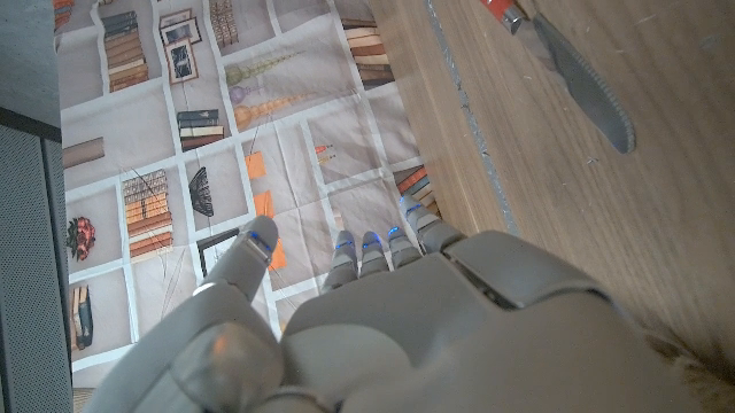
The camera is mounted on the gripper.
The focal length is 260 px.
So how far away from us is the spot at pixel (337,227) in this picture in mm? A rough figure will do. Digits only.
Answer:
542
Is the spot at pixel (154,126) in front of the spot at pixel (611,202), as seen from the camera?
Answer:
no
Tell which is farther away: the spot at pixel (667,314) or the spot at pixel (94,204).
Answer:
spot at pixel (94,204)
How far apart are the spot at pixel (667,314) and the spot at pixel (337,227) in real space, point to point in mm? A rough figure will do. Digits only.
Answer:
454
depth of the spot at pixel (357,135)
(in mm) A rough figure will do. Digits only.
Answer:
589
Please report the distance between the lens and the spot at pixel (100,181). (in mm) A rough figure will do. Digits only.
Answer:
610
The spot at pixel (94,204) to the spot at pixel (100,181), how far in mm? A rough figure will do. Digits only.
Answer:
51
